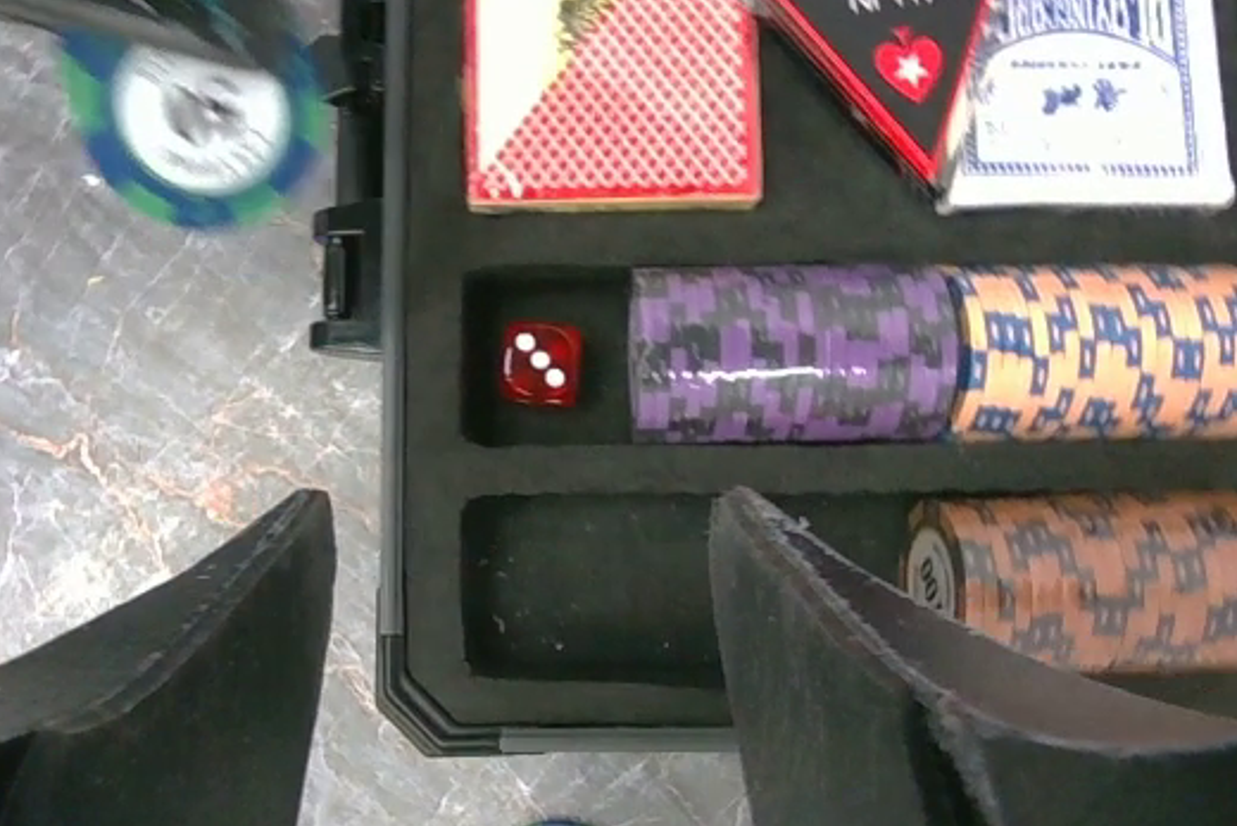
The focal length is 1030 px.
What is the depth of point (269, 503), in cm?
29.8
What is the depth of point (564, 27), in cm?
23.2
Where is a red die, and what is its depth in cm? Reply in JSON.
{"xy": [538, 360], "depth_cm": 23.7}
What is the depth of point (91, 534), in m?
0.301
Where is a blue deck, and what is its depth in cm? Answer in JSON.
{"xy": [1088, 17], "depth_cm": 23.3}
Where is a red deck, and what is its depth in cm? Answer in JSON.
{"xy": [610, 17], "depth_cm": 23.2}
